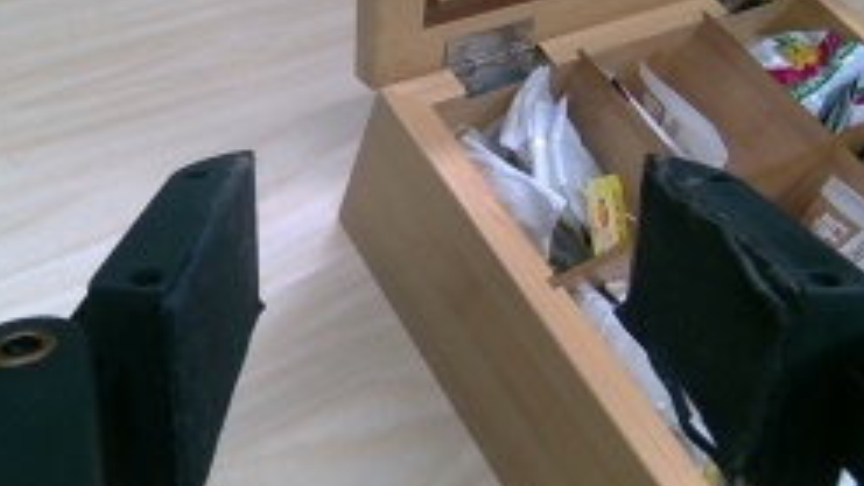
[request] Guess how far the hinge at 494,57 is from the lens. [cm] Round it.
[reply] It's about 26 centimeters away.
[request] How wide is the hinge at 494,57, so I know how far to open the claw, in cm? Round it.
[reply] The hinge at 494,57: about 2 centimeters.
